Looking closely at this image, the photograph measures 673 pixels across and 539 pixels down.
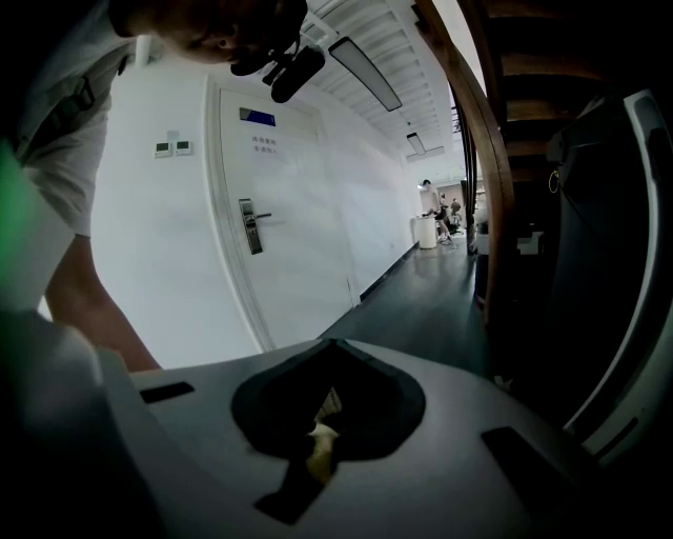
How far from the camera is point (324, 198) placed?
4.415 feet

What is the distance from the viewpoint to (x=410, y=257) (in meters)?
3.036

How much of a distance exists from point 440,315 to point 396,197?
244.2 cm

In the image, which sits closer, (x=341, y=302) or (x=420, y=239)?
(x=341, y=302)

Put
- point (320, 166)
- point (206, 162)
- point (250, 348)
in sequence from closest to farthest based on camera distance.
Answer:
point (206, 162) → point (250, 348) → point (320, 166)

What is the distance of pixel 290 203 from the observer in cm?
109.2

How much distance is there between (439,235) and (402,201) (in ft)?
5.690

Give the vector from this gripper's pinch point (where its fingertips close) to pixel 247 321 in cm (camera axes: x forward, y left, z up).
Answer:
(73.5, 50.3, -29.2)

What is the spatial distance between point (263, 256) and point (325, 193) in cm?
81.2

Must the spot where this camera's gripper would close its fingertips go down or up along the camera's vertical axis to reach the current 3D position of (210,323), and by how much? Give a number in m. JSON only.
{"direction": "down", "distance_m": 0.269}

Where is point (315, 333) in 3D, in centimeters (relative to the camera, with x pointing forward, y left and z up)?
(126.0, 14.7, -58.6)

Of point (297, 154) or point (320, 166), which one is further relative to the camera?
point (320, 166)

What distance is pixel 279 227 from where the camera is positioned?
102.4cm

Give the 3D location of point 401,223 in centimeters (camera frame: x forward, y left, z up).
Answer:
(297.1, -135.6, 79.9)

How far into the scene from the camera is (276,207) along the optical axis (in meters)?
1.005

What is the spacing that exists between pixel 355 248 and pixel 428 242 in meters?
2.720

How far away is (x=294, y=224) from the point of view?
111.8cm

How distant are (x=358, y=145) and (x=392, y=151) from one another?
69.09 inches

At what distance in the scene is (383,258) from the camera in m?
2.248

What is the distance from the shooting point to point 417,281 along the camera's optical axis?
76.44 inches

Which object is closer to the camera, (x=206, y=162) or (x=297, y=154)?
(x=206, y=162)

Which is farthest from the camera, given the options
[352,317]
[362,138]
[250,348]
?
[362,138]

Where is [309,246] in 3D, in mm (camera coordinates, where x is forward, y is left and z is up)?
(1225, 187, 131)

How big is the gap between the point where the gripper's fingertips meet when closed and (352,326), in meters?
1.364

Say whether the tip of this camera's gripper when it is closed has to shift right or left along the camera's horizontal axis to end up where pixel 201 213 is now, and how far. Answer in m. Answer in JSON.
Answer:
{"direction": "left", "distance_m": 0.681}

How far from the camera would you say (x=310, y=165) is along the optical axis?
4.022ft

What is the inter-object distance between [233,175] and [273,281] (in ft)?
2.329
